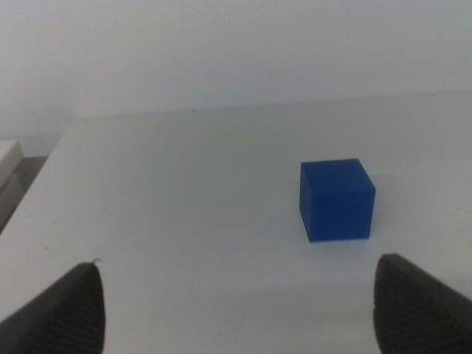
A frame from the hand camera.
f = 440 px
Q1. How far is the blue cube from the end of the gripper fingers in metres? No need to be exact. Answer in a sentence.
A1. The distance from the fingertips to the blue cube is 0.25m.

